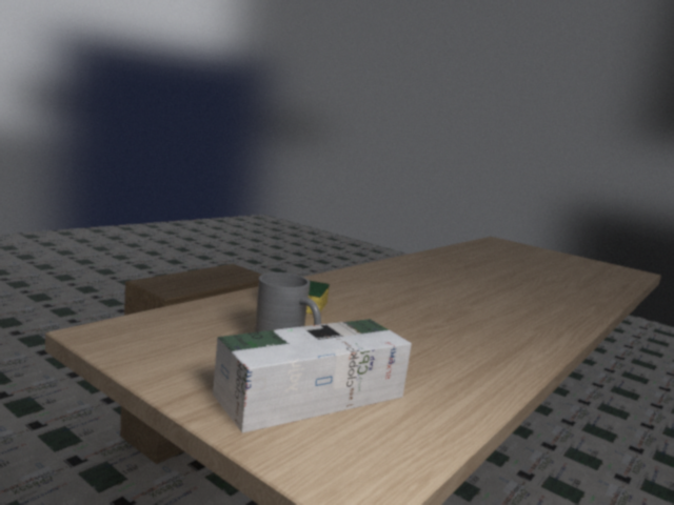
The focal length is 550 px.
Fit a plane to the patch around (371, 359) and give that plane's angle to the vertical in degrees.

0

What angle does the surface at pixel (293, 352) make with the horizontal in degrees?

0

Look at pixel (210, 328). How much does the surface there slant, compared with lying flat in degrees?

0

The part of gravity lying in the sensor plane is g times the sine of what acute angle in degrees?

77

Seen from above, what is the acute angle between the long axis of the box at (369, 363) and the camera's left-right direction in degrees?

33

